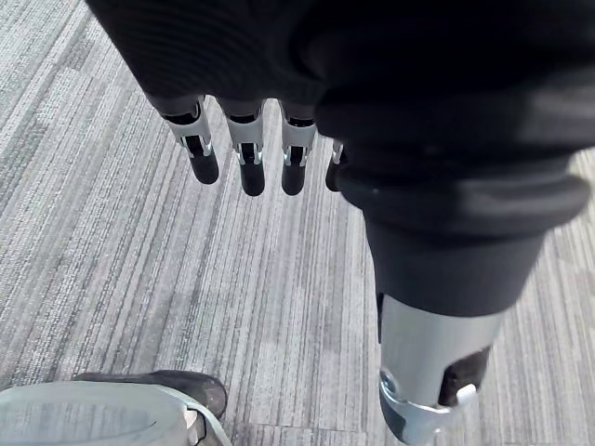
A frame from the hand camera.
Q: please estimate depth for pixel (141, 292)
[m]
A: roughly 0.368 m
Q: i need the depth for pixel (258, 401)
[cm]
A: roughly 38.3 cm
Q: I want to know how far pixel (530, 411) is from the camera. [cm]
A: roughly 57.1 cm
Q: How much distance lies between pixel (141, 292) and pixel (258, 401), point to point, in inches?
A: roughly 8.5 in
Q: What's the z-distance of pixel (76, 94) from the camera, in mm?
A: roughly 412 mm
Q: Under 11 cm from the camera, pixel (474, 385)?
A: yes
